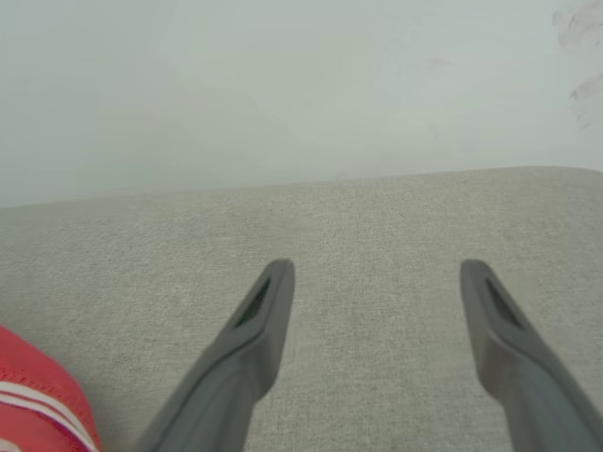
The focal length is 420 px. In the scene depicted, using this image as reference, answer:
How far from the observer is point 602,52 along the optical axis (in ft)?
1.641

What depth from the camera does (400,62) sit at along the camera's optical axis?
0.543 m

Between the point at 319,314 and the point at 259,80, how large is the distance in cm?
40.2

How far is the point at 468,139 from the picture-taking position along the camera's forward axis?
0.586 meters

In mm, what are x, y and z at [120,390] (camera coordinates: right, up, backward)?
(-101, -93, -248)

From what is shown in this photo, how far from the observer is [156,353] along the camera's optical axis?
0.876 feet

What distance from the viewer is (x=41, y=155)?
2.235 feet

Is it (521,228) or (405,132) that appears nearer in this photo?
(521,228)

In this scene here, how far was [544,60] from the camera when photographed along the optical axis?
516mm

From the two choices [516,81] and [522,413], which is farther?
[516,81]

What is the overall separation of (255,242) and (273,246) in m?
0.018

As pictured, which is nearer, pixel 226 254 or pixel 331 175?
pixel 226 254

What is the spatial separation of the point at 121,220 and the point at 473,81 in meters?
0.457

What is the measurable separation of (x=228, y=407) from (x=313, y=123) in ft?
1.833

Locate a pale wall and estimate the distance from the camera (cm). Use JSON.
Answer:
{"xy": [168, 48], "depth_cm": 57.2}

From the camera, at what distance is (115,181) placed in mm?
691

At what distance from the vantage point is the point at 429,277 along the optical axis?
11.22 inches

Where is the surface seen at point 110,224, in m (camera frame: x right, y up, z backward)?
(-0.176, 0.000, -0.421)
